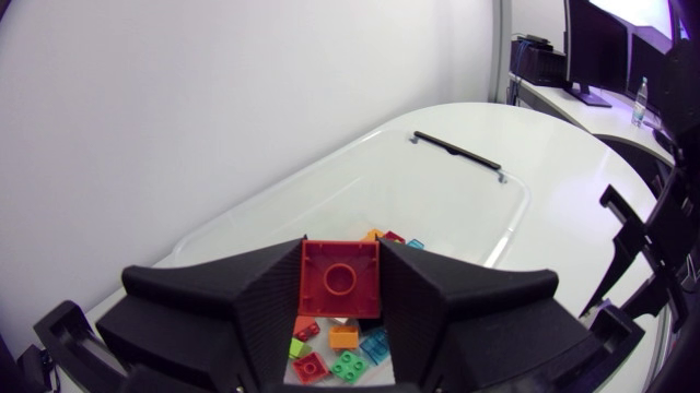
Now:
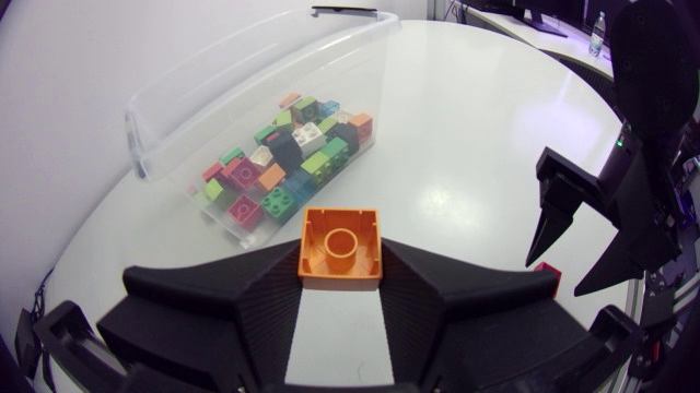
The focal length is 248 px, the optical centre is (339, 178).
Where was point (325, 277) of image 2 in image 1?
moved
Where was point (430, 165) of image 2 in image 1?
hidden
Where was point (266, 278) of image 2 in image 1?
on the gripper
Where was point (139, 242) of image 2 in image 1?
hidden
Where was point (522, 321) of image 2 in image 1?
on the gripper
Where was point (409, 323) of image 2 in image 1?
on the gripper
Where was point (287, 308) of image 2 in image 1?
on the gripper
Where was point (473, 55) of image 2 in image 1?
[541, 156]
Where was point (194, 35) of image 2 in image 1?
[248, 115]
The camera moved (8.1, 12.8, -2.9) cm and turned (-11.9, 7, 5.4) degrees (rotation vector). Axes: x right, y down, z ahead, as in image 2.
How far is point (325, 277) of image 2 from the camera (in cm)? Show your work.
Same point in image 1: it moved, so can't triangulate
Depth ≈ 9.2 cm
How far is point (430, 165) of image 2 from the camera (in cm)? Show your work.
Same point in image 1: hidden, so can't triangulate
Depth ≈ 31.3 cm
